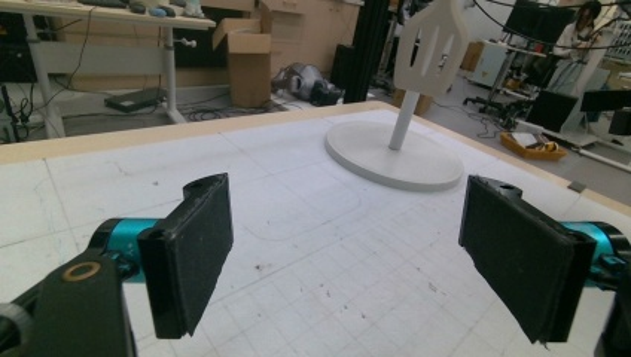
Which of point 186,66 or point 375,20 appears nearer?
point 375,20

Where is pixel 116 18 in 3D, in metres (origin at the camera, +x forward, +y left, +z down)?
(1.262, 0.784, -0.631)

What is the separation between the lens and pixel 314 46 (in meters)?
3.284

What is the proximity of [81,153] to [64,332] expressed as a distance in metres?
0.386

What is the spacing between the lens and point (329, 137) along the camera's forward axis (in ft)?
1.594

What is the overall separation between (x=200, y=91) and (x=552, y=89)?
10.885ft

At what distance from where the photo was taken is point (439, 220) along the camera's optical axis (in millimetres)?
362

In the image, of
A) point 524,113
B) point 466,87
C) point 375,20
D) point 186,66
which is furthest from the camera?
point 466,87

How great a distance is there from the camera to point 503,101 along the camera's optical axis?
12.332 ft

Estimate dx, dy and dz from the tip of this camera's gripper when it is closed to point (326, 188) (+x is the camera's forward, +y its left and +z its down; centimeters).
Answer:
(26.8, -0.3, 0.4)

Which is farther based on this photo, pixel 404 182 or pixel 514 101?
pixel 514 101

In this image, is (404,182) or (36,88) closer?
(404,182)

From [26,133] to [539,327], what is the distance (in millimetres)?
2104

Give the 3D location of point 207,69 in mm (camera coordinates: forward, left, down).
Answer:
(2574, 864, -875)

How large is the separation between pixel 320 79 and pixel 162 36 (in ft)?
4.186

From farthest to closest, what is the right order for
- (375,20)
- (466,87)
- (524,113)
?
(466,87)
(524,113)
(375,20)

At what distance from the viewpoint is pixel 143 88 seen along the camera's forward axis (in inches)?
91.21

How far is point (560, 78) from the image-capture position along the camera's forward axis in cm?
314.9

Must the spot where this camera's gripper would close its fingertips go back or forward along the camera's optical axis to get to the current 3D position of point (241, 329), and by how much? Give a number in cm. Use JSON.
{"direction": "forward", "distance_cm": 9.9}

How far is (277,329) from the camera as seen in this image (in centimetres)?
21.6

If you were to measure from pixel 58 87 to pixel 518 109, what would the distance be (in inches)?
162.69

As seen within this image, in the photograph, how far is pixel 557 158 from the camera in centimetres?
250.6

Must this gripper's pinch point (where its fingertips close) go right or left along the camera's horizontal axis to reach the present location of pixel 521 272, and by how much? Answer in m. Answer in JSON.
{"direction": "right", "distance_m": 0.037}

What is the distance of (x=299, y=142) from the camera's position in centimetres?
48.5

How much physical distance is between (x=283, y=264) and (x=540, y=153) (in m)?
2.796

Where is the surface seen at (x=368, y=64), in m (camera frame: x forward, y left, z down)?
(1.638, -0.267, -0.578)

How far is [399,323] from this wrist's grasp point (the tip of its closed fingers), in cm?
16.6
